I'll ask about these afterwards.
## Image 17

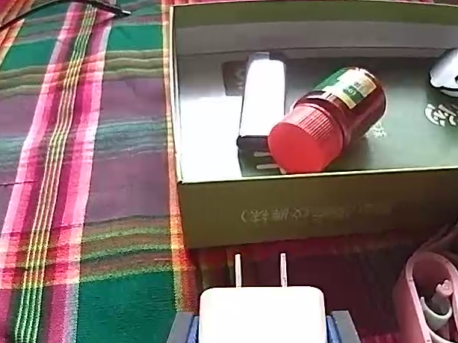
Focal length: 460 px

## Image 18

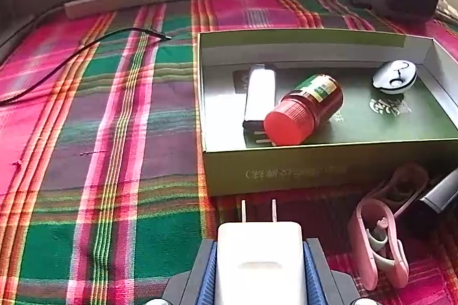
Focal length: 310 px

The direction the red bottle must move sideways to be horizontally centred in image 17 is left.
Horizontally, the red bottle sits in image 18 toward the right.
